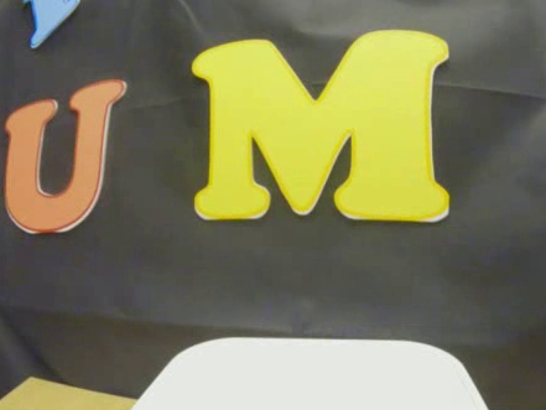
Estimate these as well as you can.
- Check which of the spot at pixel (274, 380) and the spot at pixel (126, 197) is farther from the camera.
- the spot at pixel (126, 197)
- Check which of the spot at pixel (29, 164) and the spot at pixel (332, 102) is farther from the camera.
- the spot at pixel (29, 164)
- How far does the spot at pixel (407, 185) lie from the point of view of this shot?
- 48.6 cm
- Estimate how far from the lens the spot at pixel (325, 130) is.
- 51.5 cm
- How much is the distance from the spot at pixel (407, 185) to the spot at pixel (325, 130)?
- 13.4 cm
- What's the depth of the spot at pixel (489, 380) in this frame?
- 45.4 cm
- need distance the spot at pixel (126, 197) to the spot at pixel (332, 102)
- 35.0 cm
